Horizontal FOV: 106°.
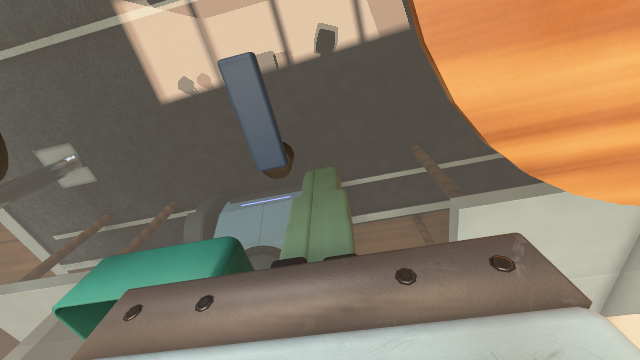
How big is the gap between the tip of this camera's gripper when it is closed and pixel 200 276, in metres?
0.10

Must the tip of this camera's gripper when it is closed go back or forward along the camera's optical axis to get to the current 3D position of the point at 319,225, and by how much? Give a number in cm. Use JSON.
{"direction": "back", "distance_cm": 5.2}

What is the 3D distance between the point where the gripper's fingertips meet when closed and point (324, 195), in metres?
0.04

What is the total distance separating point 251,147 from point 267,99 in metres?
0.03

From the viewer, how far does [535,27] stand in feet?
0.40

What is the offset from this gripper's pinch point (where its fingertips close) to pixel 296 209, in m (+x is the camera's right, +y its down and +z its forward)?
(-0.013, 0.012, -0.039)

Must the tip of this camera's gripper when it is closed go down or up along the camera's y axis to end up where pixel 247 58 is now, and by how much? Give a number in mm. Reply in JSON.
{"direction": "up", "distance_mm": 58}

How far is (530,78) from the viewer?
133mm

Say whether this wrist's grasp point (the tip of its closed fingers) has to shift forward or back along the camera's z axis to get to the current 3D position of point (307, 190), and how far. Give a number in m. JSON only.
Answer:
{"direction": "back", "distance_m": 0.025}

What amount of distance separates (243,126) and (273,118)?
0.054ft

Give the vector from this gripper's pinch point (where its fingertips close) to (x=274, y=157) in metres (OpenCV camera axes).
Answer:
(-0.028, -0.014, -0.017)

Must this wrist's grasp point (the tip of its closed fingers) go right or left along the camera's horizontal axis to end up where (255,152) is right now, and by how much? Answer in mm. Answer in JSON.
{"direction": "left", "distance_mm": 38}

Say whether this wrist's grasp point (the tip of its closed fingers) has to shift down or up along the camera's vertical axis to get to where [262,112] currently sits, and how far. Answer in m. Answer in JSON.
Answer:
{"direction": "up", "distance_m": 0.036}

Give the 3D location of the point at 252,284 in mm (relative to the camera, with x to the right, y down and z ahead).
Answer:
(-18, 27, 64)

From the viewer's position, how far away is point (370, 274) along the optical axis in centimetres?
5.8

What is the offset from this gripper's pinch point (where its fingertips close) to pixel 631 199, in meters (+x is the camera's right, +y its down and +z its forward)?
(0.213, 0.012, 0.015)

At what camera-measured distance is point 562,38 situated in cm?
12.4

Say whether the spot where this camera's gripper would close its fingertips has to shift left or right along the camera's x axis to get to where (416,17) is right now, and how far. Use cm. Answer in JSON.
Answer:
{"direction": "right", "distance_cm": 4.6}

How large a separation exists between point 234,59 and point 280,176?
0.07 metres

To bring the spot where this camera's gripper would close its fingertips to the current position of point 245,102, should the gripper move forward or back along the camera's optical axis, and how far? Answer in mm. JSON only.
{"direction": "back", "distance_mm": 31}
